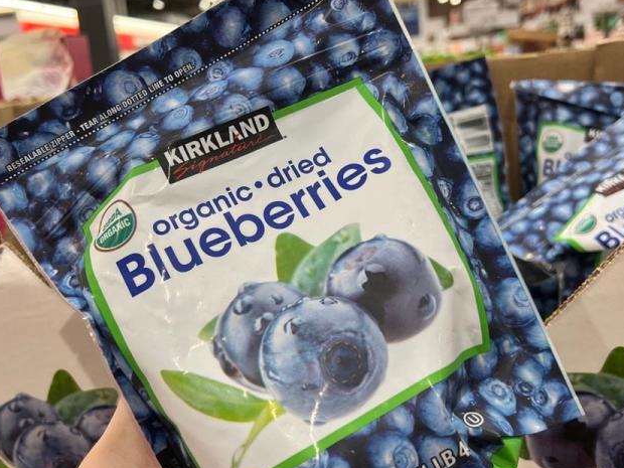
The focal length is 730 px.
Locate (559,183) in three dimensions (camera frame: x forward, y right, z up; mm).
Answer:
(810, 268, 55)

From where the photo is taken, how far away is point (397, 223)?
0.50 metres

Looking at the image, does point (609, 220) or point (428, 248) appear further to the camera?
point (609, 220)

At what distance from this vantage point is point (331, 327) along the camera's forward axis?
18.8 inches

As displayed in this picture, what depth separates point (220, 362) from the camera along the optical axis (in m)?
0.48

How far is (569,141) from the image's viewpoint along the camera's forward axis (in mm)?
995

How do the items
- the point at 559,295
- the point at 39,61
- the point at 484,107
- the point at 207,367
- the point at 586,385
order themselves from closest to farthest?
the point at 207,367 → the point at 586,385 → the point at 559,295 → the point at 484,107 → the point at 39,61

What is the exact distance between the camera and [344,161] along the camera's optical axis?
20.2 inches

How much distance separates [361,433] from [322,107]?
0.23 meters

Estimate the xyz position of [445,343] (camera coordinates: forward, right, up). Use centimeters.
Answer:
(49, 9, -7)

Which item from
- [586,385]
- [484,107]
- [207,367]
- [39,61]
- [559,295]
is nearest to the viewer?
[207,367]

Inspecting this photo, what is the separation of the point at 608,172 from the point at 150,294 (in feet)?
1.66

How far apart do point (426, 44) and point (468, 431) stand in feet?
28.9

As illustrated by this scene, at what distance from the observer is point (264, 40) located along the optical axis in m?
0.52

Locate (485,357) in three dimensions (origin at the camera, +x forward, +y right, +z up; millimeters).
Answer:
(506, 119, -85)

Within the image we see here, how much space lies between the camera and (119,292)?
0.48 m

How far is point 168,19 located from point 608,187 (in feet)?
66.7

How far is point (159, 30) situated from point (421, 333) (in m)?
12.5

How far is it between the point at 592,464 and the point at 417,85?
1.10 feet

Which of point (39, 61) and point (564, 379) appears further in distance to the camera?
point (39, 61)

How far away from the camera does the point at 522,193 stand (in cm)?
114

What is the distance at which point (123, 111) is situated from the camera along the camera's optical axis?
20.5 inches

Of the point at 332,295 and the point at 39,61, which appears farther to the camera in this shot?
the point at 39,61
